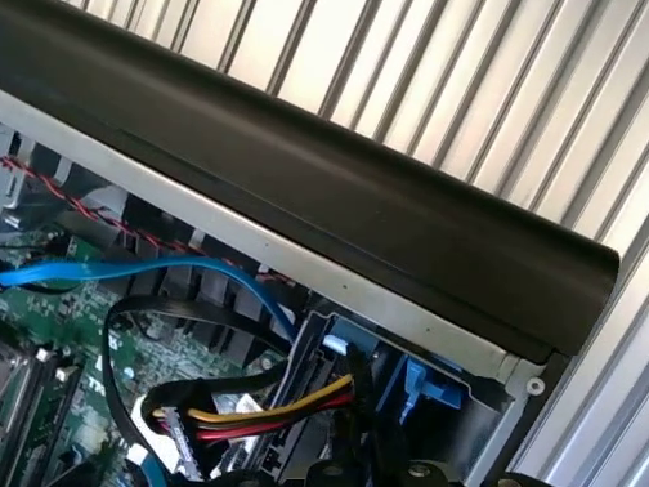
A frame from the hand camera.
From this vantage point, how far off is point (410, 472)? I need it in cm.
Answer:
10.6 cm
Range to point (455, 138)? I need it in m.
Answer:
0.306 m
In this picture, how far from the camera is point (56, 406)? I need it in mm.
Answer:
364 mm
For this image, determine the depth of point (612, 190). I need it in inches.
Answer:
11.3 in
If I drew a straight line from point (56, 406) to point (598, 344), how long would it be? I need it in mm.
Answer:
366 mm
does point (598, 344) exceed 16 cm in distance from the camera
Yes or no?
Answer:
Yes
